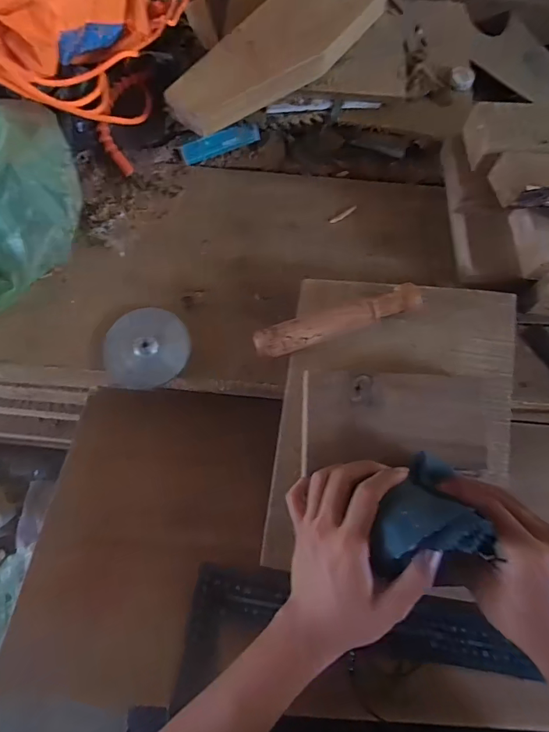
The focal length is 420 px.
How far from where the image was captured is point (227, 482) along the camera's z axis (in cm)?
53.5

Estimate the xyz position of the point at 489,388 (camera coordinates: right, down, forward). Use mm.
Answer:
(229, 22, 456)

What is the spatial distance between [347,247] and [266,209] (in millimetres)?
117

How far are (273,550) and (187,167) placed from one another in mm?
491

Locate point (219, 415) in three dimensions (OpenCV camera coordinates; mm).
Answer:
(-70, 59, 539)

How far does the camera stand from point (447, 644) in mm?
427

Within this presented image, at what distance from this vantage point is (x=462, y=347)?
1.486 feet

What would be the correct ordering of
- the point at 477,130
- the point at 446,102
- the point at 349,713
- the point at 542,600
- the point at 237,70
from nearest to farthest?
the point at 542,600
the point at 349,713
the point at 237,70
the point at 477,130
the point at 446,102

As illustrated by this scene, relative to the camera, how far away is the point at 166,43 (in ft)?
1.792

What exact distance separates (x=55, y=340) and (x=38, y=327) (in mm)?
25

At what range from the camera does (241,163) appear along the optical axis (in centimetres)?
57.8

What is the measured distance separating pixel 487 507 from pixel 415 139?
0.473 m

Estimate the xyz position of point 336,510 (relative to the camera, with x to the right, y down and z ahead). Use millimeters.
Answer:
(50, 115, 358)

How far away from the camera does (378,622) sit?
0.331m

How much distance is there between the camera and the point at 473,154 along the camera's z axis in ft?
1.621

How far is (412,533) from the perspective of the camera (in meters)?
0.317

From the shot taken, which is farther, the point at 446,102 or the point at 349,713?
the point at 446,102

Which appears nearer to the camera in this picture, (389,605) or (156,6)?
(389,605)

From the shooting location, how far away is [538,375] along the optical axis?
49.5 centimetres

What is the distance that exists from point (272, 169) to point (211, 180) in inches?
3.54

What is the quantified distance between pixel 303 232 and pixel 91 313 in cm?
27.7

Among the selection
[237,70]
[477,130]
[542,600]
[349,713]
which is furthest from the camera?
[477,130]

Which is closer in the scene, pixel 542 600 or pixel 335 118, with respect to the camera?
pixel 542 600
